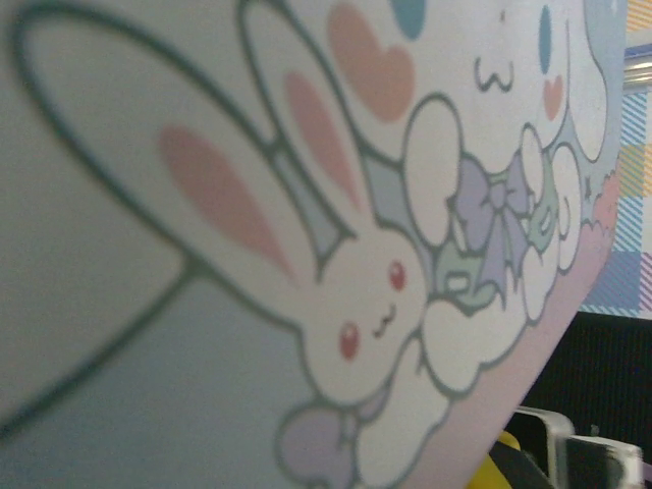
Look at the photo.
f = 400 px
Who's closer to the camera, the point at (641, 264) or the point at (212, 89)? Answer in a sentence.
Checking the point at (641, 264) against the point at (212, 89), the one with less depth is the point at (212, 89).
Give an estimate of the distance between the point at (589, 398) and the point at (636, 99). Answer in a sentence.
The direct distance between the point at (589, 398) and the point at (636, 99) works out to 516 millimeters.
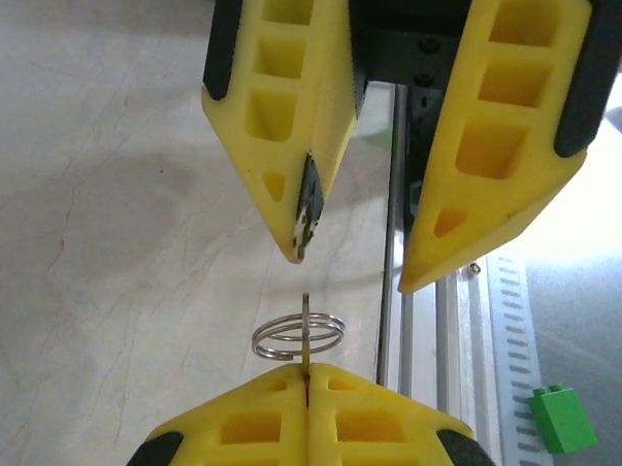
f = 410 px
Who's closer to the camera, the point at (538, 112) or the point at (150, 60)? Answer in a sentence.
Checking the point at (538, 112) against the point at (150, 60), the one with less depth is the point at (538, 112).
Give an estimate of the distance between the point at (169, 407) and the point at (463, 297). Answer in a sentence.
The direct distance between the point at (169, 407) and the point at (463, 297) works out to 240 millimeters.
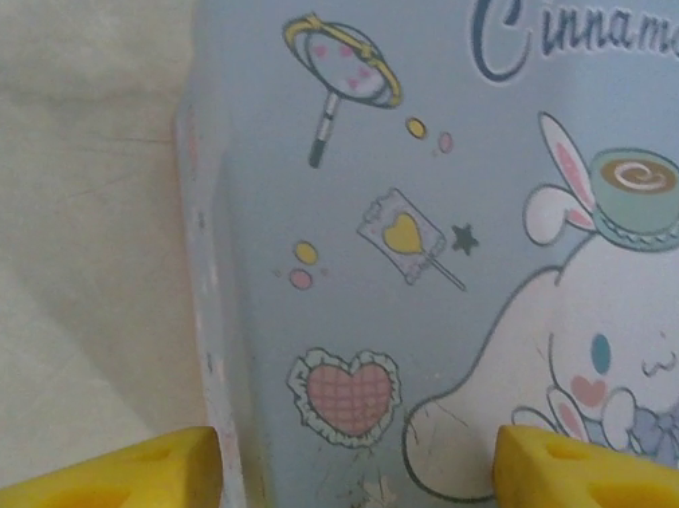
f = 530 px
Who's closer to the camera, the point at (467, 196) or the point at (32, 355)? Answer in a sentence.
Checking the point at (467, 196) against the point at (32, 355), the one with less depth is the point at (467, 196).
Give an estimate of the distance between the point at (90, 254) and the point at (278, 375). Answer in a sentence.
The direct distance between the point at (90, 254) and the point at (278, 375) works out to 82 millimeters.
